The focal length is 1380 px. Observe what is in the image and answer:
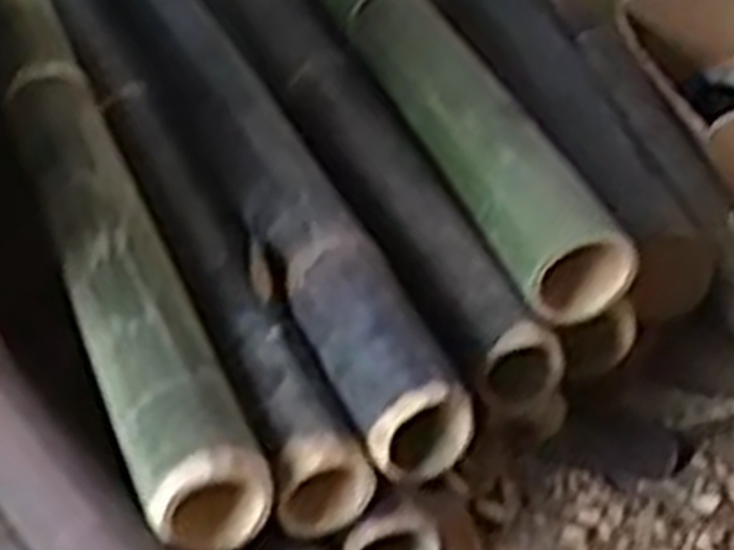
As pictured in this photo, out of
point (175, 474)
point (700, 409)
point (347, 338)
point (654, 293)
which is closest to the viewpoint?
point (175, 474)

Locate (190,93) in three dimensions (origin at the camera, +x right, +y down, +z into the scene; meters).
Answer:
(-0.139, -0.142, 1.076)

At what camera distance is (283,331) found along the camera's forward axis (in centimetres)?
84.7

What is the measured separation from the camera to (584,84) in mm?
1204

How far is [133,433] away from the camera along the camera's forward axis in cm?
78.1

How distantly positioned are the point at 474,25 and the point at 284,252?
454 millimetres

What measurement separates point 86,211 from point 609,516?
1.269 feet

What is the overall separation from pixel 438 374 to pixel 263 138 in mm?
283

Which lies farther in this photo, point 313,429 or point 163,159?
point 163,159

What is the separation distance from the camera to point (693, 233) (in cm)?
103.8

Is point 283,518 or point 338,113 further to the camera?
point 338,113

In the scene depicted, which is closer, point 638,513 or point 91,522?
point 91,522

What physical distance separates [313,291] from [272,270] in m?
0.046

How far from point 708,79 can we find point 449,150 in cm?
41.7

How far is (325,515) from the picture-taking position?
2.613 feet

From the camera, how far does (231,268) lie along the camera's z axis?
89.3cm

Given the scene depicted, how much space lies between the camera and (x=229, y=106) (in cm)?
104.1

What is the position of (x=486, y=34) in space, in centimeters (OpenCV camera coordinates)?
(10.9, -21.8, 125.3)

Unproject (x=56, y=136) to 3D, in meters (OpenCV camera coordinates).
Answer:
(-0.227, -0.101, 0.995)

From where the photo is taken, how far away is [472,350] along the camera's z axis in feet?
2.846

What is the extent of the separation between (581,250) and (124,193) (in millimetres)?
312

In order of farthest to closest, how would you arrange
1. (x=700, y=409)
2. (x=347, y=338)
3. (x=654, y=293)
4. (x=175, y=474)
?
1. (x=654, y=293)
2. (x=700, y=409)
3. (x=347, y=338)
4. (x=175, y=474)

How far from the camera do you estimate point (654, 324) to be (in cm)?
107.2
